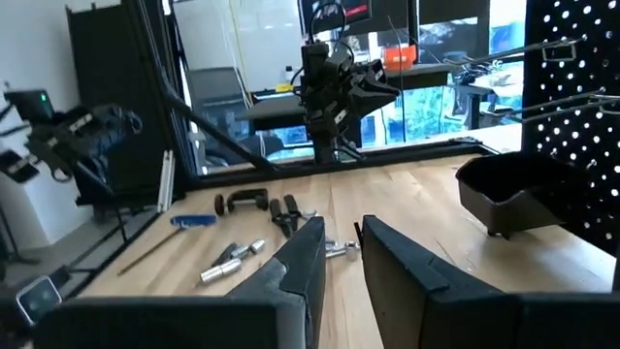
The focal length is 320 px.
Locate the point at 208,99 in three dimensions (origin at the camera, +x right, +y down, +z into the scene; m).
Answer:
(-0.804, -0.594, 2.493)

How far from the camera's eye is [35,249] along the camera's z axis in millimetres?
2603

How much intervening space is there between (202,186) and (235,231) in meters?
0.291

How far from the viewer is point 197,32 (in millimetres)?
2659

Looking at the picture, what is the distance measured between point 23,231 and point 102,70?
1712 mm

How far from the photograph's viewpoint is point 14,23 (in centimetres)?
195.6

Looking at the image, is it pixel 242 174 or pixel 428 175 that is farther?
pixel 242 174

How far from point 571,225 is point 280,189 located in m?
0.511

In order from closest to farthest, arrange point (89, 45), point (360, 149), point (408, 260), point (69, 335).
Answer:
point (69, 335), point (408, 260), point (360, 149), point (89, 45)

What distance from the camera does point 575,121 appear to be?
0.347 metres

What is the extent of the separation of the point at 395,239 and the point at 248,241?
0.448 meters

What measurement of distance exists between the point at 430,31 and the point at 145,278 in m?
3.513

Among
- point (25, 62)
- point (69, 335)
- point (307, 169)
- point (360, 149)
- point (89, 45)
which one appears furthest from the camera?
point (25, 62)

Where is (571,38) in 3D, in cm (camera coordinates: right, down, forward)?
(28.0, -14.6, 32.8)

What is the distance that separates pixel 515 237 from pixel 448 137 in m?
0.502

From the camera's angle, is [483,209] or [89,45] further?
[89,45]

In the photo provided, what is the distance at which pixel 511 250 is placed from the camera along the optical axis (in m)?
0.384

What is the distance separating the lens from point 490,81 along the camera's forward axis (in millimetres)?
2161

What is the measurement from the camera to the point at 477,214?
1.198 feet

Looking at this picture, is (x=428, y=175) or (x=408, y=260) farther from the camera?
(x=428, y=175)

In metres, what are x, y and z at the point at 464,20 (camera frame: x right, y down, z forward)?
(1.580, -1.575, 3.167)

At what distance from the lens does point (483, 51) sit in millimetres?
3259

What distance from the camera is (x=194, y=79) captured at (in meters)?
2.448
